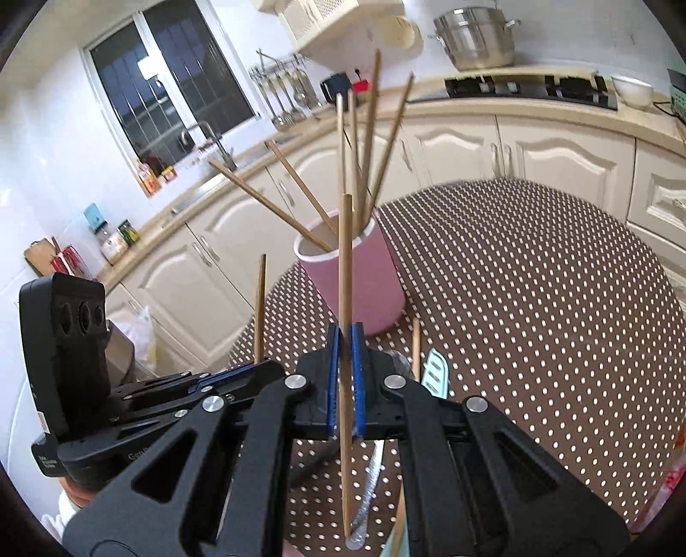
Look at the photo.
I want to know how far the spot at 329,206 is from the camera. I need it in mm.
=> 1348 millimetres
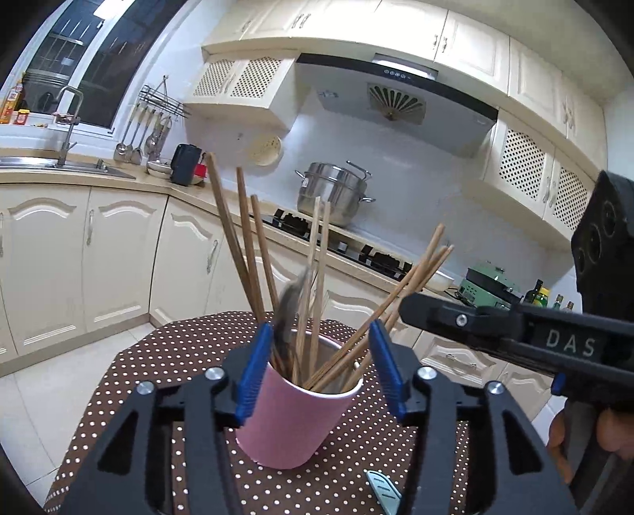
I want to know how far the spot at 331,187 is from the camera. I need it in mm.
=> 962 millimetres
